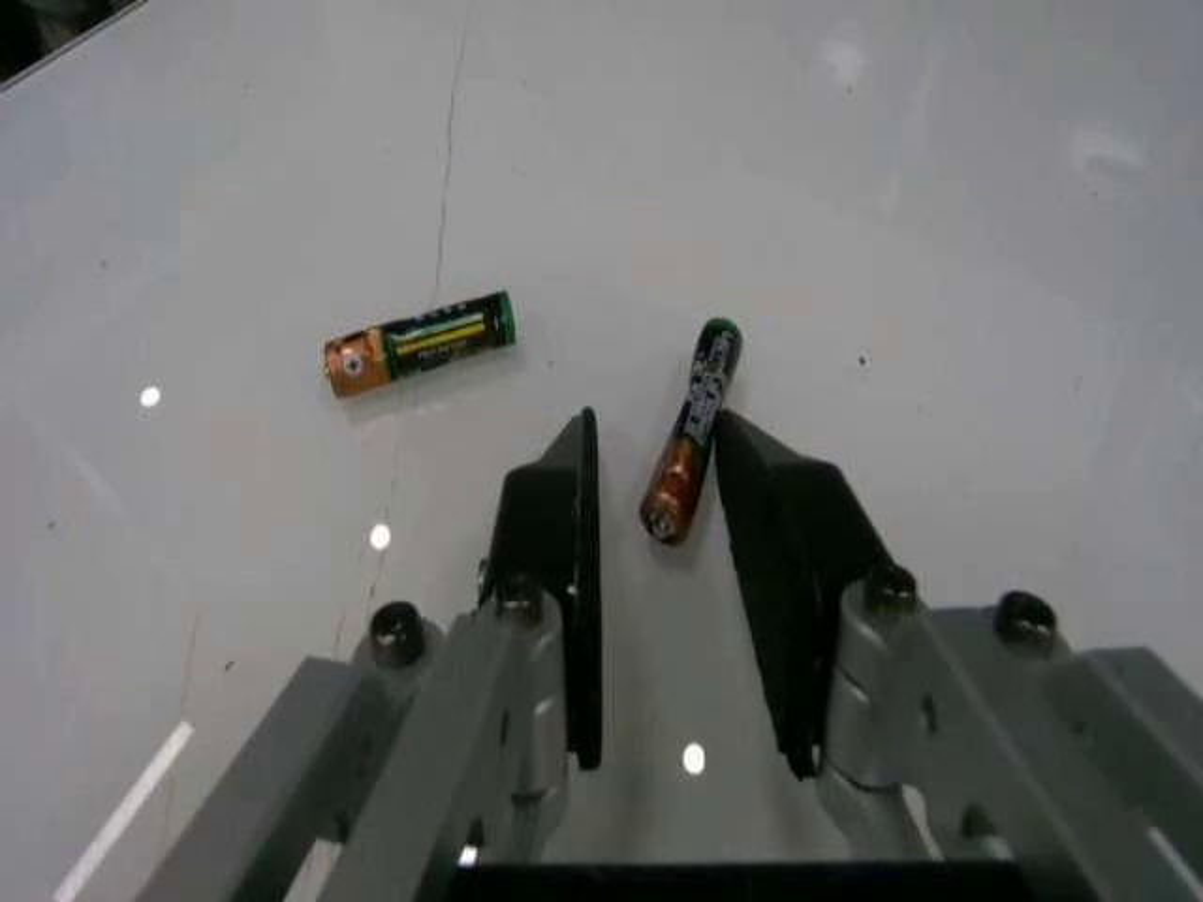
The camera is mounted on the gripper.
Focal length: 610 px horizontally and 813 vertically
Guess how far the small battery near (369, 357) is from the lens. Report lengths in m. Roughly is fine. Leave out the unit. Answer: 0.14
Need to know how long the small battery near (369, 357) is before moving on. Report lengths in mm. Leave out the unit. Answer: 43
